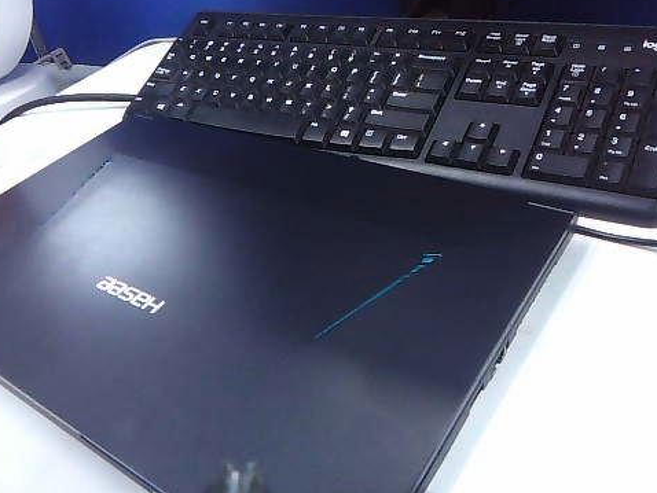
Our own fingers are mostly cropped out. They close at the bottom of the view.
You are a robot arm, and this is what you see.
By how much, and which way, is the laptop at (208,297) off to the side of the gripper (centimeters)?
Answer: Left: 4.1 cm
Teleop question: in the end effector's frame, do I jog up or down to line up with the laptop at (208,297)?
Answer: Down
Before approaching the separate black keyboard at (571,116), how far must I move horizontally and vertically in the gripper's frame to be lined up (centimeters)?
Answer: Right: 17.7 cm / down: 6.5 cm
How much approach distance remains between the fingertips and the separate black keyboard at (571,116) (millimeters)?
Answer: About 320 mm
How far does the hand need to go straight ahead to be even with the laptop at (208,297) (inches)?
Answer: About 7.7 in
